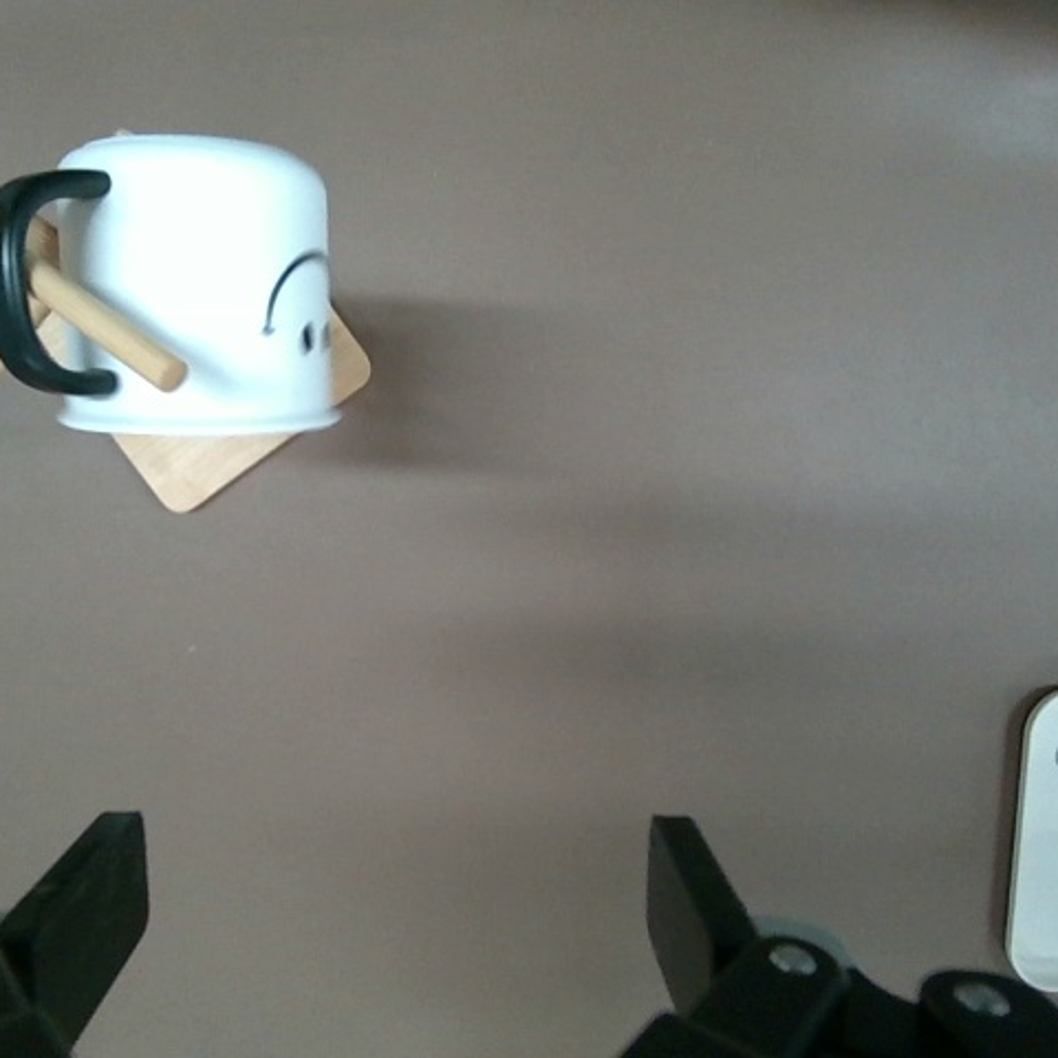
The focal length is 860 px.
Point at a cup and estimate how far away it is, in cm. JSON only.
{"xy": [197, 232], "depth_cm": 24.1}
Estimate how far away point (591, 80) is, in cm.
54.2
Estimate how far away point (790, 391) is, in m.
0.566
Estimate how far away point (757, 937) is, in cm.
11.4
